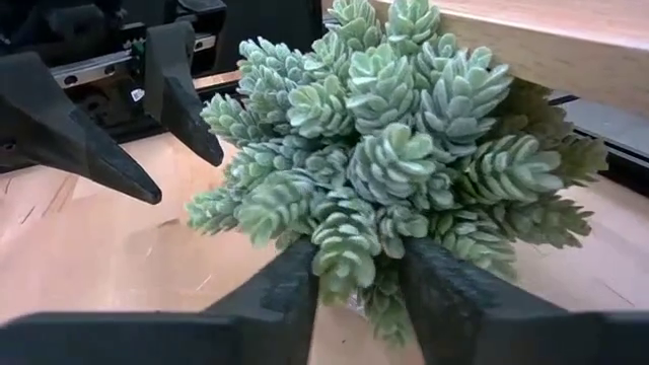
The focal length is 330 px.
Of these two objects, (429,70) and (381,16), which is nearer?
(429,70)

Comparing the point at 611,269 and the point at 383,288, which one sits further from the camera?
the point at 611,269

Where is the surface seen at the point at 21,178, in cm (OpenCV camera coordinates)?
(-31.8, -0.5, 33.9)

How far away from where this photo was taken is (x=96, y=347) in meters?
0.035

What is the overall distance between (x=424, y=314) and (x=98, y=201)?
12.22 inches

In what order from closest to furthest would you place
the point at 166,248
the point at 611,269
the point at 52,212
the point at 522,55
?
1. the point at 522,55
2. the point at 611,269
3. the point at 166,248
4. the point at 52,212

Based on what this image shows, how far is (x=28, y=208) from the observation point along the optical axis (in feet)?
0.964

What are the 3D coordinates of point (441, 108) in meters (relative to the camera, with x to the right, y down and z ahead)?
(0.031, -0.020, 0.088)

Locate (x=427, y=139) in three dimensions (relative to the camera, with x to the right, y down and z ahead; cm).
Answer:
(2.6, -1.1, 8.5)

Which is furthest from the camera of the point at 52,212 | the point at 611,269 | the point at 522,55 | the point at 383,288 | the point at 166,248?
the point at 52,212

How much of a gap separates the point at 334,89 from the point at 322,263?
0.168 ft

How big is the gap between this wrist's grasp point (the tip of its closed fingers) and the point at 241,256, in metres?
0.139

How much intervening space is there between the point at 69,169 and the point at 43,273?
0.126 metres

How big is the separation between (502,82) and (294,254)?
69mm

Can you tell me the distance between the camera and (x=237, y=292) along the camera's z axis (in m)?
0.065

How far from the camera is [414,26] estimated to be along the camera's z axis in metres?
0.101

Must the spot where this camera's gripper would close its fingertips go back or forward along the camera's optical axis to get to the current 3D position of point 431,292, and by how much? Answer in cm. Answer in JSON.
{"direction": "back", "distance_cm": 3.1}

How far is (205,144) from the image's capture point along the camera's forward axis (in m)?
0.177

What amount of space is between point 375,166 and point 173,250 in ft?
0.650

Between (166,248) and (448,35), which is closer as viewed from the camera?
(448,35)

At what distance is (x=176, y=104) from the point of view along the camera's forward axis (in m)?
0.178

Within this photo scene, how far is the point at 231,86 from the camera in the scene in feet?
1.465

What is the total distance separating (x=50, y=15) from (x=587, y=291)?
309 millimetres

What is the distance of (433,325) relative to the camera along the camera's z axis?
3.09 inches

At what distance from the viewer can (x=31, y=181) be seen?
332mm

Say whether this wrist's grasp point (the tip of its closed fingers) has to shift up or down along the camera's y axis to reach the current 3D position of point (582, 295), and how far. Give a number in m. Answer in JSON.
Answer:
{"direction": "down", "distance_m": 0.044}

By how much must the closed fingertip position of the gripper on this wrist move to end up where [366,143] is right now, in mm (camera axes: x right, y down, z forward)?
(0, -29, -20)
